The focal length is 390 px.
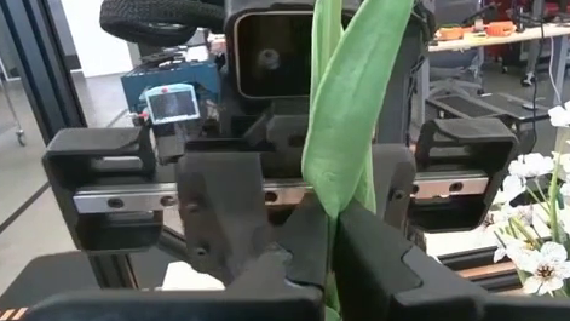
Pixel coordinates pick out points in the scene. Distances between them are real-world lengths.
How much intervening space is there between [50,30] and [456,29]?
3.01m

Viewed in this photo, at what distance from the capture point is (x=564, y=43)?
315.6 cm

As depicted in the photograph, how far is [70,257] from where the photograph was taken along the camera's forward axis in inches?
89.57

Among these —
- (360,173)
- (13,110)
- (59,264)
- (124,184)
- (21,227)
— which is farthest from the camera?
(13,110)

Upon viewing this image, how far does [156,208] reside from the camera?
159 mm

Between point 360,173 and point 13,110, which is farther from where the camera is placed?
point 13,110

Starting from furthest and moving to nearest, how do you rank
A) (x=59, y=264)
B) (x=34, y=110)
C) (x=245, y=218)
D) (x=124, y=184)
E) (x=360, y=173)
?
(x=59, y=264) > (x=34, y=110) > (x=124, y=184) > (x=245, y=218) > (x=360, y=173)

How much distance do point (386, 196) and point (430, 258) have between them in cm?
7.3

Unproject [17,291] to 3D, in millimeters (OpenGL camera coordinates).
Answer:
(-1357, -662, -2053)

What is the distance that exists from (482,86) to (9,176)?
4.46m

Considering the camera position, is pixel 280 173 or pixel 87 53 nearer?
pixel 280 173

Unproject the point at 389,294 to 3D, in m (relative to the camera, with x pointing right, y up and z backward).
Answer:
(0.016, -0.021, -0.062)

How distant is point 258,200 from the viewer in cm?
13.8

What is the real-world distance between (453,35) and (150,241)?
3.13 meters

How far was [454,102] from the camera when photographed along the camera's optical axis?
2.33m

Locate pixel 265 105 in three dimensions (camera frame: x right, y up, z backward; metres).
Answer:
(-0.008, 0.022, -0.158)

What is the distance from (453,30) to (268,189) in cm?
313.7

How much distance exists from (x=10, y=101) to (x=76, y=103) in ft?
16.04

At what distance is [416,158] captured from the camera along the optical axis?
172 mm

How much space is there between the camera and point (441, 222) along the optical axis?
184mm

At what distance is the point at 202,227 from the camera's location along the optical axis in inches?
5.72

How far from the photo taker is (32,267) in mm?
2226

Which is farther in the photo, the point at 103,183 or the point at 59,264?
the point at 59,264
